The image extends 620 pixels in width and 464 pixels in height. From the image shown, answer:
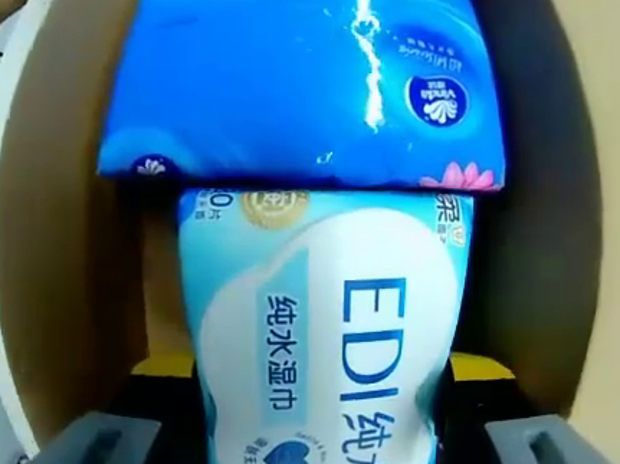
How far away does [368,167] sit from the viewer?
0.079 metres

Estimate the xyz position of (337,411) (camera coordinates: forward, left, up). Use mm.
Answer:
(70, -7, -48)

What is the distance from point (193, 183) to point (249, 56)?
0.130ft

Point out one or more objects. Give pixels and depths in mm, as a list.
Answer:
- pale wet-wipe pack (322, 348): 69 mm
- blue tissue pack (310, 68): 75 mm

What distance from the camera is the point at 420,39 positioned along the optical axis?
7.7 centimetres

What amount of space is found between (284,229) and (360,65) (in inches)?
2.02

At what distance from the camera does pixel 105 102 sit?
0.270 feet

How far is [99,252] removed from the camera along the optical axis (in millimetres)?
92

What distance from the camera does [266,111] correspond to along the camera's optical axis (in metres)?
0.076

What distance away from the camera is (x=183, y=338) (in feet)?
0.433

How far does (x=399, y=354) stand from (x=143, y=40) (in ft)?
0.399

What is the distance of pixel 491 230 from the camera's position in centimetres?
10.2

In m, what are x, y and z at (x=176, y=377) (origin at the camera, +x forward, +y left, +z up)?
(0.081, 0.042, -0.046)

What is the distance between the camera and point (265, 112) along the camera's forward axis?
0.248ft
